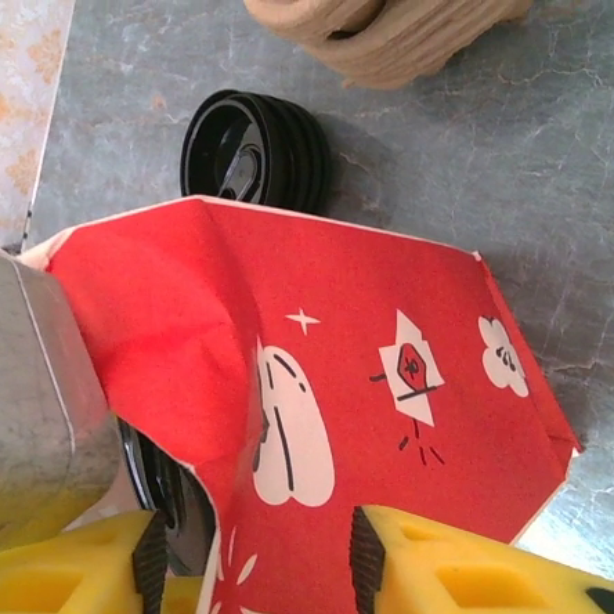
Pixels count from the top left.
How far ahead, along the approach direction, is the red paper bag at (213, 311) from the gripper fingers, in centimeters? 3 cm
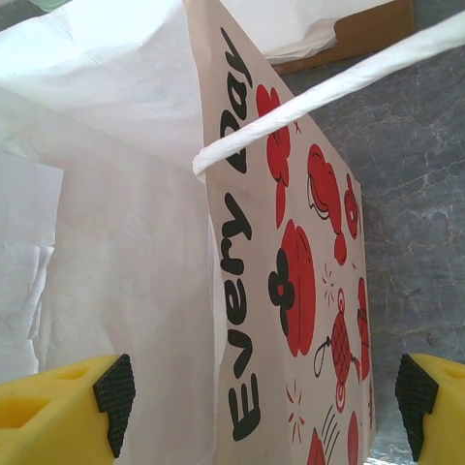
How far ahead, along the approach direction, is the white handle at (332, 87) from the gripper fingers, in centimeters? 2 cm
